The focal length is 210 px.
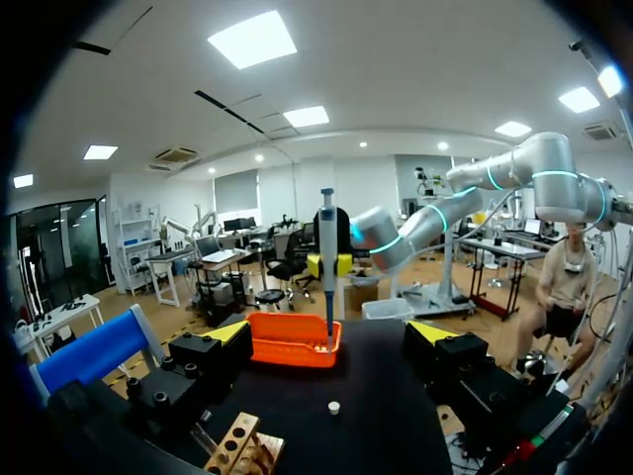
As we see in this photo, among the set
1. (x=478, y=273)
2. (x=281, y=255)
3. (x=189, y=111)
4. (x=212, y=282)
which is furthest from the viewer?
(x=281, y=255)

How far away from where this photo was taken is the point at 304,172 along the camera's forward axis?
5.080m

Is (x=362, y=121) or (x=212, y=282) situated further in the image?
(x=362, y=121)

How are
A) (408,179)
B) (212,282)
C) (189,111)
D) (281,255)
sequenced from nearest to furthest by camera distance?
1. (189,111)
2. (212,282)
3. (281,255)
4. (408,179)

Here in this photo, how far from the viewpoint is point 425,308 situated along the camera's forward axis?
198.3 cm

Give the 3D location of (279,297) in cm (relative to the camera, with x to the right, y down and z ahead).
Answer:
(-46.6, 49.5, 200.2)

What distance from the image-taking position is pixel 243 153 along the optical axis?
150.39 inches

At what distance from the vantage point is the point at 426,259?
13.506ft

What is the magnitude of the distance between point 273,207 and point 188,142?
3007 mm

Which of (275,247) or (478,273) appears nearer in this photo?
(478,273)

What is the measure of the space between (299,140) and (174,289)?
328.6 cm

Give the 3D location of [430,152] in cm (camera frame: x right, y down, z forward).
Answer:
(266.3, -241.6, 450.6)

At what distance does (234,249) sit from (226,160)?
2.894 meters

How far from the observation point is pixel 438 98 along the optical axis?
1950 millimetres

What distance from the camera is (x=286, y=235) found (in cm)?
391.0

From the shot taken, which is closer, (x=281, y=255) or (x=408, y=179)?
(x=281, y=255)

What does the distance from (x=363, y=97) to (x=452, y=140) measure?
234.7cm

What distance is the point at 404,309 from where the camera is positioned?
1.743 meters

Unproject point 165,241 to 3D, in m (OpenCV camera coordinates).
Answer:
(-2.294, -0.077, 2.351)

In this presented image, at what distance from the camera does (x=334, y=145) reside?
4098 millimetres

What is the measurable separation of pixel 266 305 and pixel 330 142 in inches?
128.67

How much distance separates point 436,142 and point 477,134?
0.962 m

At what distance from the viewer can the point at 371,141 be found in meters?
3.779
